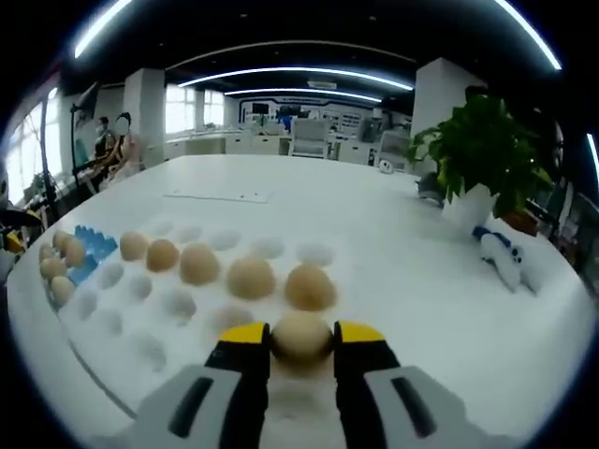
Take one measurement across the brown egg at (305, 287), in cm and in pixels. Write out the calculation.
Physical size ≈ 3.9 cm
Edges: (284, 287), (334, 287)
Apparent size = 334 - 284 = 50 px
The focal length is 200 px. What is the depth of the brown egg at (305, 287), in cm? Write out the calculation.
Distance from the camera = focal length · physical size / apparent size = 200 · 3.9 / 50 = 15.6 cm
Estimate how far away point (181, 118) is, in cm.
420.2
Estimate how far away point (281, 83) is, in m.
5.060
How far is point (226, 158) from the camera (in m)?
0.843
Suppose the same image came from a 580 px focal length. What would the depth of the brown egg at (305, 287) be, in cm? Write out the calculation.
Distance from the camera = focal length · physical size / apparent size = 580 · 3.9 / 50 = 45.2 cm
